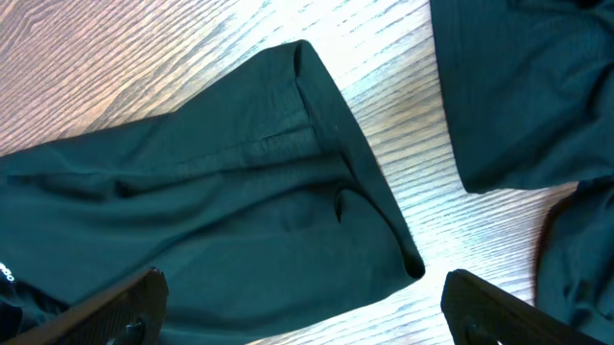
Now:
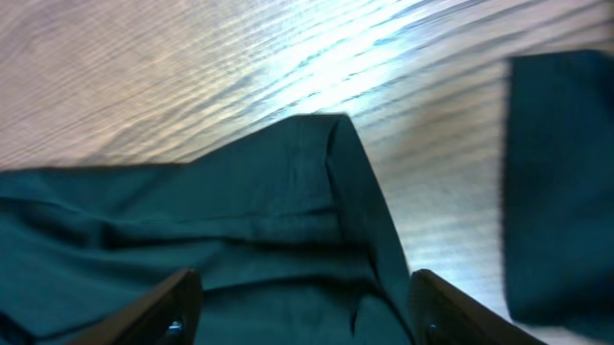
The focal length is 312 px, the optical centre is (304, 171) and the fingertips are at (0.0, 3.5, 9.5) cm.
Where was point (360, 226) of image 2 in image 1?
[332, 134]
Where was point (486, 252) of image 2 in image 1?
[437, 137]
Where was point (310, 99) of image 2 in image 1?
[275, 33]
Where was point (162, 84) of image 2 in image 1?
[150, 44]
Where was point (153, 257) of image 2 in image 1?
[164, 200]
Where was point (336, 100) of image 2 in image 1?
[296, 30]
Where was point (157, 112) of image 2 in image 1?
[150, 70]
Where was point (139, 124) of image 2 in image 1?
[135, 83]
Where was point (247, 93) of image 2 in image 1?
[224, 38]
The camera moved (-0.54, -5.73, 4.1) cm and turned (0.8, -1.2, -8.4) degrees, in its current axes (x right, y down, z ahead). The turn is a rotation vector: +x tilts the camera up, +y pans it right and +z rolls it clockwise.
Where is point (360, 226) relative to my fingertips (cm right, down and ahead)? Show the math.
Same point in image 1: (332, 134)
Lens distortion: small
Corrected for the turn = (332, 134) rotated by (-0.8, 1.2, 8.4) degrees = (343, 143)
Shift in y = 143 - 226 = -83 px
Pixels from centre = 143 - 171 = -28 px
Depth = (focal length · move down - pixels from centre · move ahead) / shift = (312 · (-5.73) - (-28) · 4.1) / (-83) = (-1787.76 - (-114.8)) / (-83) = -1672.96 / (-83) = 20.2 cm
Right of the camera = (x - centre x) · depth / focal length = (360 - 304) · 20.2 / 312 = 3.6 cm
Down from the camera = (y - centre y) · depth / focal length = (226 - 171) · 20.2 / 312 = 3.6 cm
Offset = (right, down, depth) - fingertips = (3.6, 3.6, 20.2) - (0.0, 3.5, 9.5) = (3.6, 0.1, 10.7) cm
Between the fingers? no
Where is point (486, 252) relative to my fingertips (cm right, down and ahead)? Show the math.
Same point in image 1: (437, 137)
Lens distortion: small
Corrected for the turn = (437, 137) rotated by (-0.8, 1.2, 8.4) degrees = (448, 162)
Shift in y = 162 - 252 = -90 px
Pixels from centre = 162 - 171 = -9 px
Depth = (focal length · move down - pixels from centre · move ahead) / shift = (312 · (-5.73) - (-9) · 4.1) / (-90) = (-1787.76 - (-36.9)) / (-90) = -1750.86 / (-90) = 19.5 cm
Right of the camera ≈ 11.6 cm
Down from the camera ≈ 5.1 cm
Offset = (right, down, depth) - fingertips = (11.6, 5.1, 19.5) - (0.0, 3.5, 9.5) = (11.6, 1.6, 10.0) cm
Between the fingers? no
